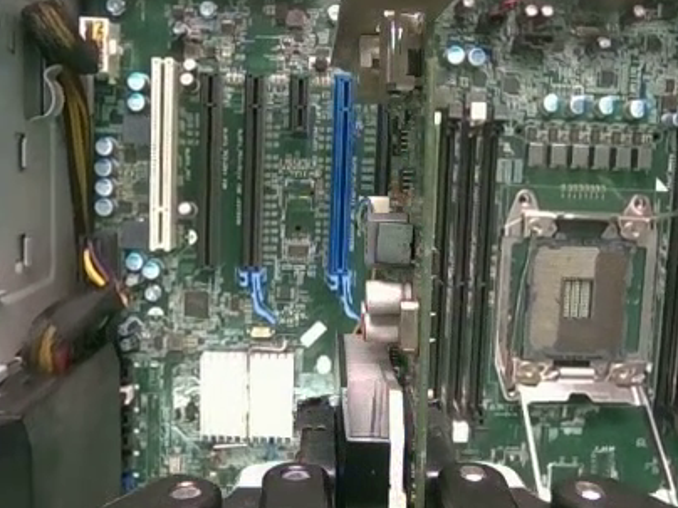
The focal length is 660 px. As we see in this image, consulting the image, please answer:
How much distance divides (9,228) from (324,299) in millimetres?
141

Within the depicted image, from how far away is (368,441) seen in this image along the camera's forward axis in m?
0.118

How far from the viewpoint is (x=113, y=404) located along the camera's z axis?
11.33 inches

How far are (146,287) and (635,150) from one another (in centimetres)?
23.8

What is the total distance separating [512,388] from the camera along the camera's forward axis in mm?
322

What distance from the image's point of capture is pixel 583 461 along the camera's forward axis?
0.333 m

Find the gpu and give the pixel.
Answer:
(368, 309)

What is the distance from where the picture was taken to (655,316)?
0.324m

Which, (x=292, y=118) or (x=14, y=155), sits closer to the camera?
(x=14, y=155)

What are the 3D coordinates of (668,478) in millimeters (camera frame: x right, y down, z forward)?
(165, 112, 334)

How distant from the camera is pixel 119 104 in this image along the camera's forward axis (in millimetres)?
299

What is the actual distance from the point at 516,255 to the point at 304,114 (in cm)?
12.0

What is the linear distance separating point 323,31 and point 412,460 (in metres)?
0.228

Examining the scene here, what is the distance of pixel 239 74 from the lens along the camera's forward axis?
301mm

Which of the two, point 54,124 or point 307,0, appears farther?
point 307,0

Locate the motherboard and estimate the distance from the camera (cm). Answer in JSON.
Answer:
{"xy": [235, 242], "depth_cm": 31.1}

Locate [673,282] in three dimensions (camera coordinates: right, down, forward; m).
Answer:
(0.161, 0.014, 0.319)

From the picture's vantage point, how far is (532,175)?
31.3 cm

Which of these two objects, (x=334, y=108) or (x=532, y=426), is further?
(x=532, y=426)
